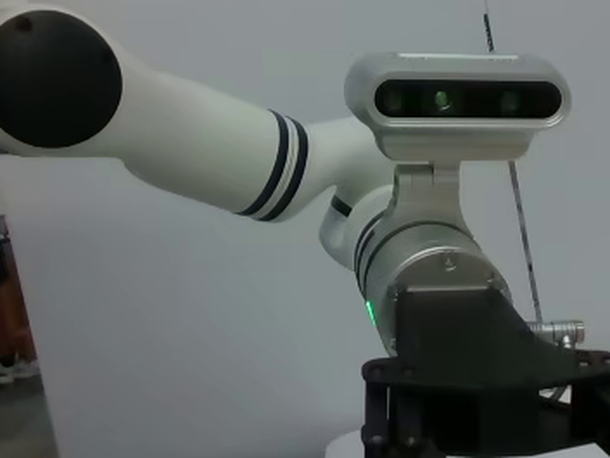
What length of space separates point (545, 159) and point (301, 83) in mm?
205

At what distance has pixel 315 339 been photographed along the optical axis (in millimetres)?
851

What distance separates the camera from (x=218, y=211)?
0.84 meters

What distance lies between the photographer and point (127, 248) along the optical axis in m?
0.85

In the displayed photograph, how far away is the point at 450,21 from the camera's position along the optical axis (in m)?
0.82

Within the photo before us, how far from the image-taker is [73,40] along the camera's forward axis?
1.505 feet

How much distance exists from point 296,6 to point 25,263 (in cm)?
29.7

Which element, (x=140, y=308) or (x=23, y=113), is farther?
(x=140, y=308)

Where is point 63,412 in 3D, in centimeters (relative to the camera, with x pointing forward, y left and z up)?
(88.1, 19.3, -14.7)

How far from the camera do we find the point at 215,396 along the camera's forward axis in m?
0.87

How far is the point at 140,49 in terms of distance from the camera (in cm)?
84.5

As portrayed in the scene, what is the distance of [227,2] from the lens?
0.83 metres

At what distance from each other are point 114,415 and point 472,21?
42.9 centimetres

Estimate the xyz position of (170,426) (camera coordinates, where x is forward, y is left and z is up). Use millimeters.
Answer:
(874, 108, -159)

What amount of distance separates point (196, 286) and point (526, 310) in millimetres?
268

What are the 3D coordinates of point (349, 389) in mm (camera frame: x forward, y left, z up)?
(854, -37, -130)

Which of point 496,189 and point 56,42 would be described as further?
point 496,189

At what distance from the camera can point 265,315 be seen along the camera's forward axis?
2.794ft

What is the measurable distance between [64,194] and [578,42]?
424 mm

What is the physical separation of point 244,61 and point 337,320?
221 millimetres
